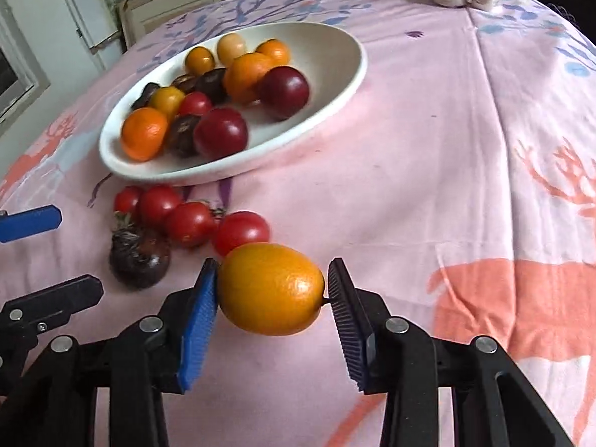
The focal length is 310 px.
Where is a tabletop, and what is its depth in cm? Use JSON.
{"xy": [450, 147], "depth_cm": 18.7}
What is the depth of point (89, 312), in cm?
16.9
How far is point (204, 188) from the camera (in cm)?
21.8
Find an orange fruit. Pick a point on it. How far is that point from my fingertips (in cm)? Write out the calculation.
Where the fingertips would meet: pixel (278, 273), depth ≈ 12.9 cm
Orange fruit: pixel (271, 288), depth ≈ 10.0 cm
Forward = object depth − fingertip depth = 10.0 − 12.9 = -2.9 cm
Right of the fingertips ≈ -0.2 cm
Down from the fingertips ≈ -0.3 cm
Total distance = √(forward² + right² + down²) = √((-2.9)² + (-0.2)² + (-0.3)²) = 2.9 cm
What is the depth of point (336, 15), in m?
0.413
